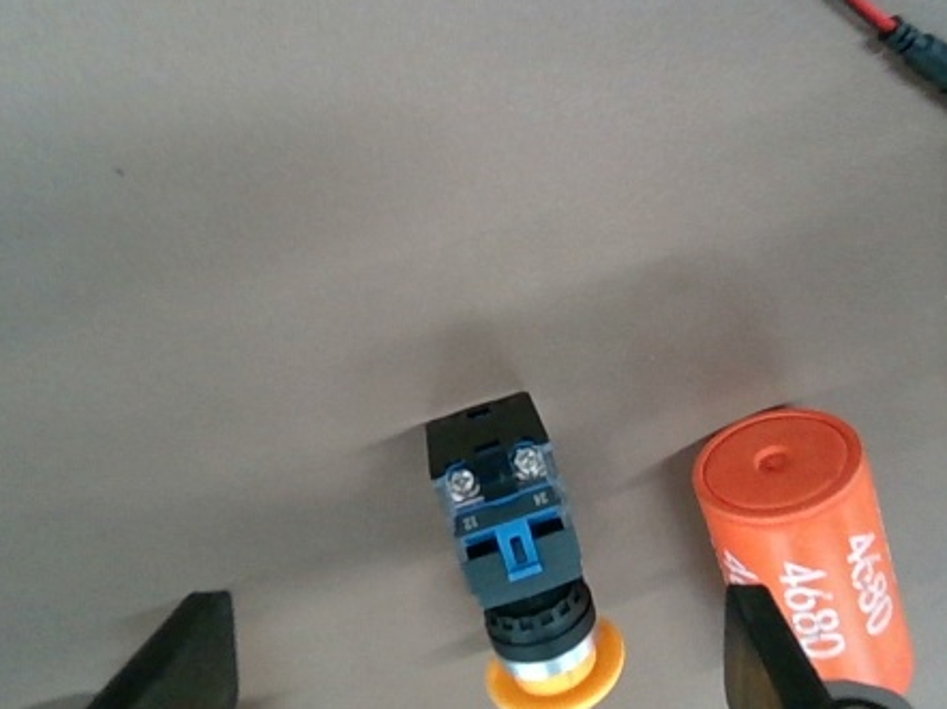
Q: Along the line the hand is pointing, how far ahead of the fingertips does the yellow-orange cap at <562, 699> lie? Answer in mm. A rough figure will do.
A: approx. 49 millimetres
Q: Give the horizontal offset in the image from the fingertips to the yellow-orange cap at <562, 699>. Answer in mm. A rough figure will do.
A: right by 17 millimetres
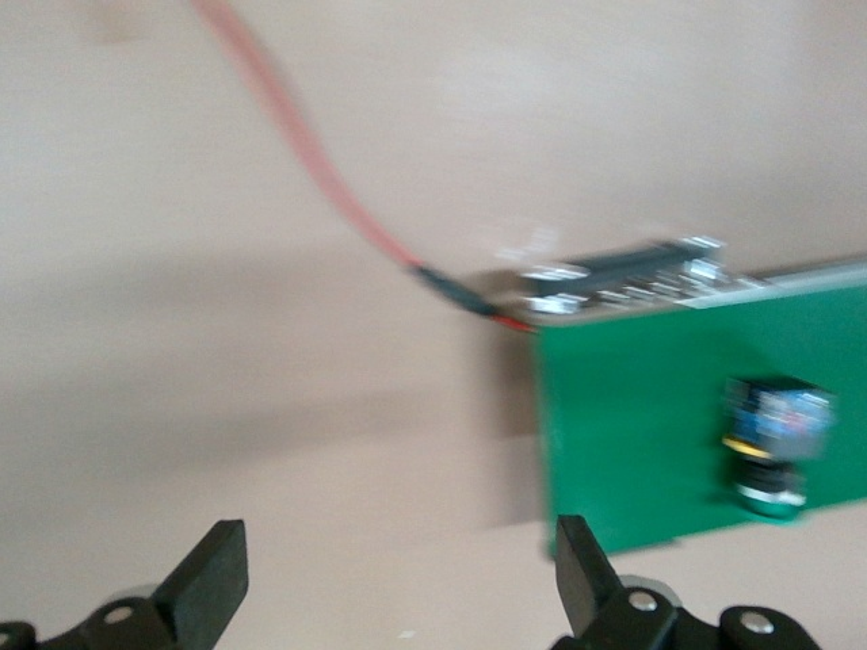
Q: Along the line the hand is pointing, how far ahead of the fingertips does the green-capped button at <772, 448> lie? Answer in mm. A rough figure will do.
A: approx. 119 millimetres
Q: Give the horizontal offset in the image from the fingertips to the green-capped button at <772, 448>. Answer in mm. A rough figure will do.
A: right by 193 millimetres
